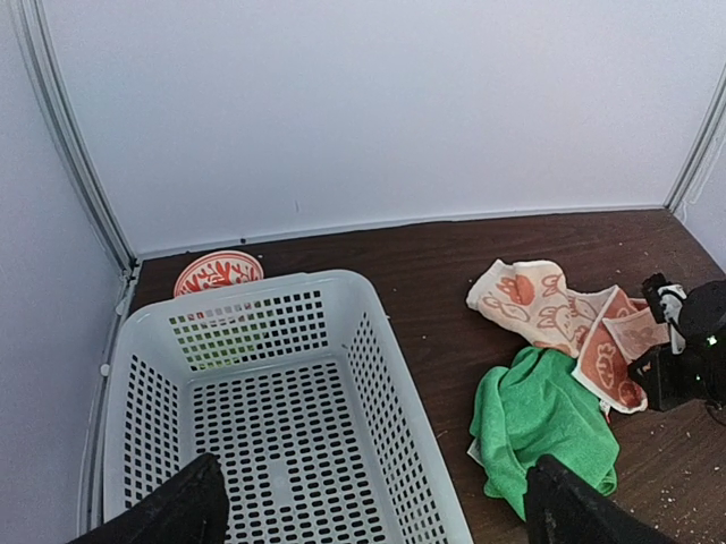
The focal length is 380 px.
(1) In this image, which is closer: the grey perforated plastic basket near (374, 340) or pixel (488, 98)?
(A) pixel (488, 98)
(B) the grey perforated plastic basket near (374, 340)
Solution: B
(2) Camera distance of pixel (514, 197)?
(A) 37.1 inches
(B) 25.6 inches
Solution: B
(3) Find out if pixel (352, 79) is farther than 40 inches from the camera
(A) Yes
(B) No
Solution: B
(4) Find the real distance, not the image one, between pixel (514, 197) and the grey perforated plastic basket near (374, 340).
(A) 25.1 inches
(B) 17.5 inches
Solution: B
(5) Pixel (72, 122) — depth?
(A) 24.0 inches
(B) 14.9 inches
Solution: B
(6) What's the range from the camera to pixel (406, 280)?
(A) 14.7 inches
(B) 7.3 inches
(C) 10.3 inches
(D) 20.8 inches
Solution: D
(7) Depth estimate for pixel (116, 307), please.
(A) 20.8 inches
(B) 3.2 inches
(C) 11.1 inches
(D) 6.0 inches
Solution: A
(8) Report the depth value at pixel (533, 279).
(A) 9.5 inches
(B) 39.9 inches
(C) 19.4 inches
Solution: C
